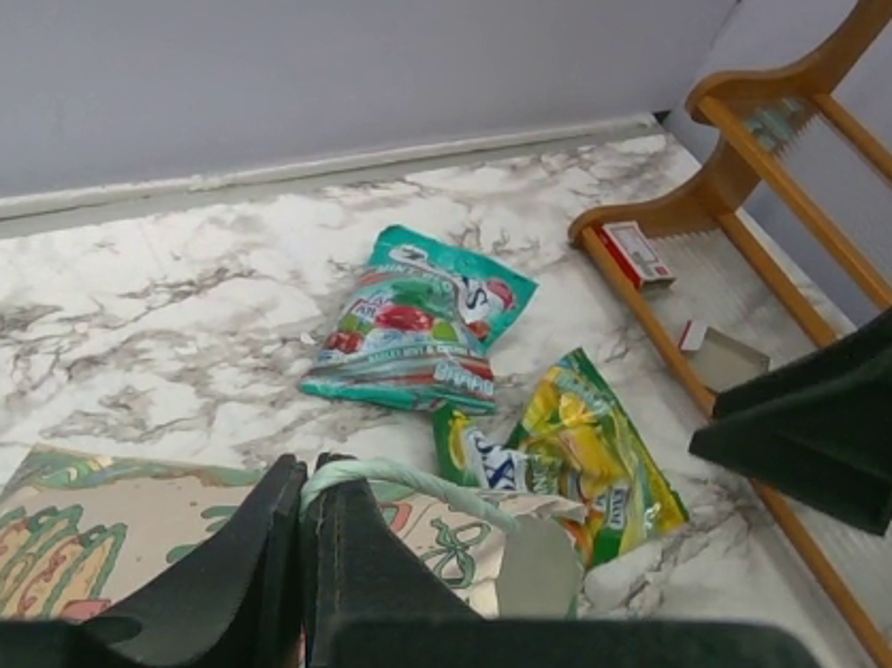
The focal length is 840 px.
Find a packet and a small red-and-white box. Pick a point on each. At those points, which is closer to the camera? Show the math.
Packet: at (419, 325), depth: about 56.1 cm
Small red-and-white box: at (624, 240), depth: about 71.4 cm
Compare the depths: 56.1 < 71.4
Closer to the camera: packet
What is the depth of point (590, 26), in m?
0.76
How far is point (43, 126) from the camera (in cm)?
58.3
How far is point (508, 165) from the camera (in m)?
0.79
